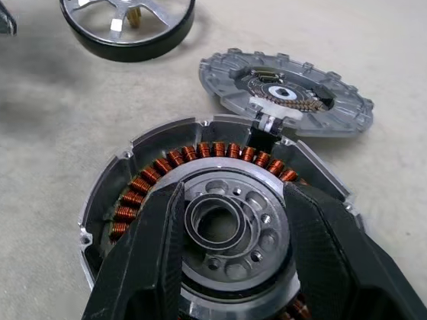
how far apart the motor housing @ x=216, y=242 and the spot at x=368, y=79
Measure in centimeters. No need to be exact. Answer in JSON.

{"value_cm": 17}

how far apart the spot at x=269, y=162 and the spot at x=189, y=189
Measure in centimeters. No need to be exact. Answer in JSON.

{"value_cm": 4}

how far apart the spot at x=246, y=166 and the spot at x=94, y=25
Measure in centimeters. No need to be exact. Answer in JSON.

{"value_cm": 16}

